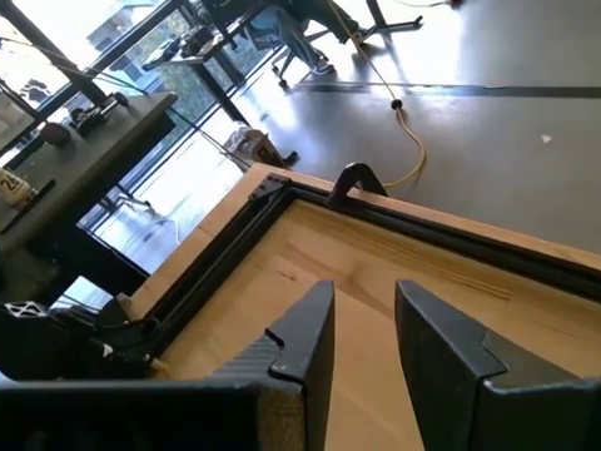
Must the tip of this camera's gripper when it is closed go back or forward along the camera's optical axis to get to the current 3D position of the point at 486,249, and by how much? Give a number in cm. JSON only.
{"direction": "forward", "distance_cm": 28.7}

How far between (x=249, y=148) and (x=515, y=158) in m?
1.462

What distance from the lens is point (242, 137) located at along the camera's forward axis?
2.519m

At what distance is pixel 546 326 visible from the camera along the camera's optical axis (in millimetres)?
331

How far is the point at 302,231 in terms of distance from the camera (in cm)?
59.8

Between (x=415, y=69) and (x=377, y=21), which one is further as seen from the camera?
(x=377, y=21)

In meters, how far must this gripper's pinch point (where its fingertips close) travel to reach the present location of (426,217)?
0.381

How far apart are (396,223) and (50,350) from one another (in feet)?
1.402

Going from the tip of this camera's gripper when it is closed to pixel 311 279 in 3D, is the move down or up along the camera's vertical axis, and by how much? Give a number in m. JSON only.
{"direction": "down", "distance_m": 0.051}

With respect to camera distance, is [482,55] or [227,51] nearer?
[482,55]

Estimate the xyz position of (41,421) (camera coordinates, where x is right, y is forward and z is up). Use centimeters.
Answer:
(-2.2, 3.6, -1.7)

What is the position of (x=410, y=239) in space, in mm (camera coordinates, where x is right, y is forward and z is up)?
(130, 475, -17)

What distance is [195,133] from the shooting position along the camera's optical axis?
3518 millimetres

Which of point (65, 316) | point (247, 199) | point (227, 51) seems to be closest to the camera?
point (65, 316)

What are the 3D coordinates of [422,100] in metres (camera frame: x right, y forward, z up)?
(0.679, 2.213, 0.692)

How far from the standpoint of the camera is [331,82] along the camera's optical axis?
3.029 m

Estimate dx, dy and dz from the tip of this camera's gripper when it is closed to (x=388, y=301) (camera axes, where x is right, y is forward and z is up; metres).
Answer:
(0.078, 0.329, -0.063)

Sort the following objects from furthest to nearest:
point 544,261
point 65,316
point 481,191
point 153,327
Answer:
point 481,191, point 153,327, point 65,316, point 544,261

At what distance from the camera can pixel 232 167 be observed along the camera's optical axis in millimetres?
2892

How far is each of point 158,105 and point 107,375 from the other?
601 mm

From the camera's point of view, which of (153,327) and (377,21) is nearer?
(153,327)

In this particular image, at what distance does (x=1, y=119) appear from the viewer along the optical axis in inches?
102.56

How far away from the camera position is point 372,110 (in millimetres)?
2438

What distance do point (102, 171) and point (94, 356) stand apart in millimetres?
464

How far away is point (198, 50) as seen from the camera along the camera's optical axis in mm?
2302

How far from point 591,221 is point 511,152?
0.479 metres

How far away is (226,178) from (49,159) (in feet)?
5.691
